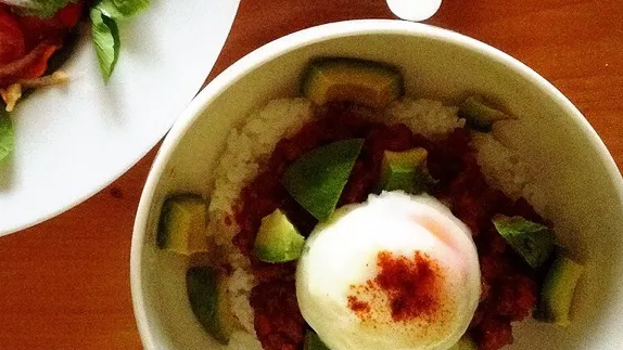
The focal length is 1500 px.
The length of the diced avocado cube at (351,81) is about 3.4 cm.
Going straight from the poached egg at (389,279) to the diced avocado cube at (351,81) covers 6.8 cm.
